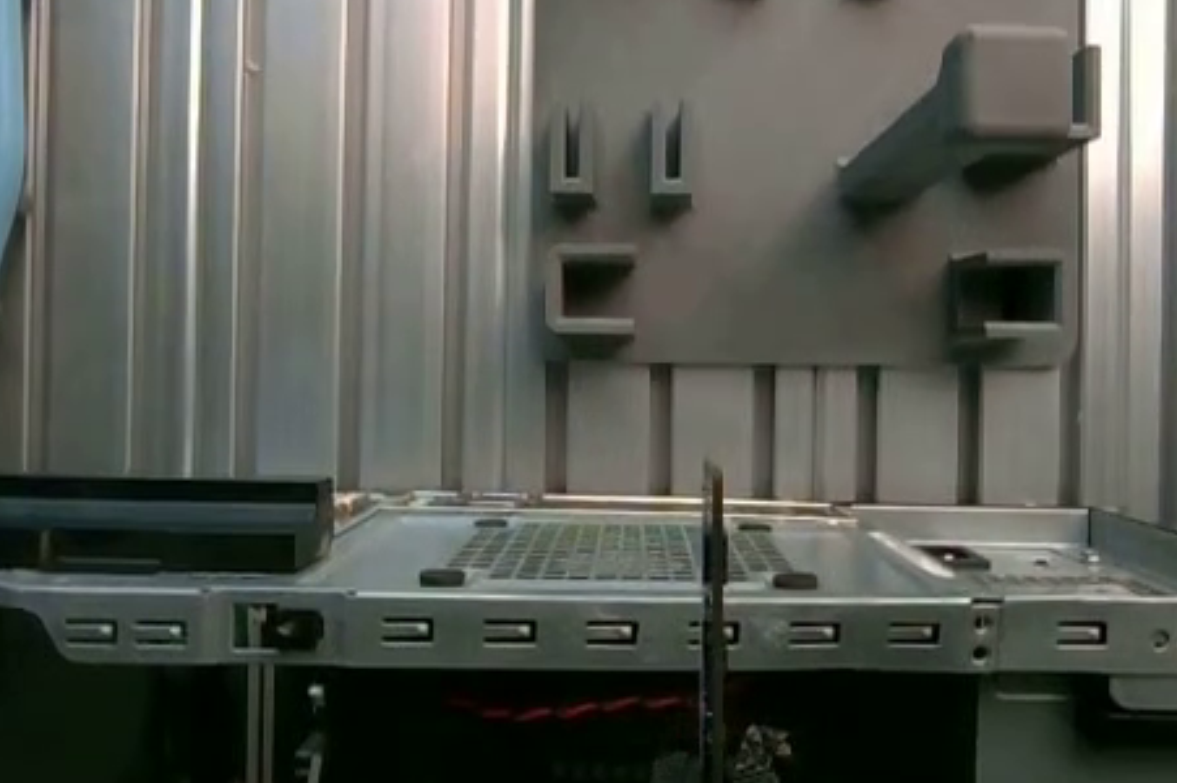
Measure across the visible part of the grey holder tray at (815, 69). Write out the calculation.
Real size ≈ 20.0 cm
Opposite edges: (536, 74), (1094, 74)
Size in pixels = 1094 − 536 = 558 px
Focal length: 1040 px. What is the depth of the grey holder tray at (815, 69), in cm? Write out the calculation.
Distance from the camera = focal length × real size / size in pixels = 1040 × 20.0 / 558 = 37.3 cm
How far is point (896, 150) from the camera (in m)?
0.32
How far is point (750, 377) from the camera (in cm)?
39.5
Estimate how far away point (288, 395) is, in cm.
39.2
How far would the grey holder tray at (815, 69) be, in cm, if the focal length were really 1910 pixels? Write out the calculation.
Distance from the camera = focal length × real size / size in pixels = 1910 × 20.0 / 558 = 68.5 cm
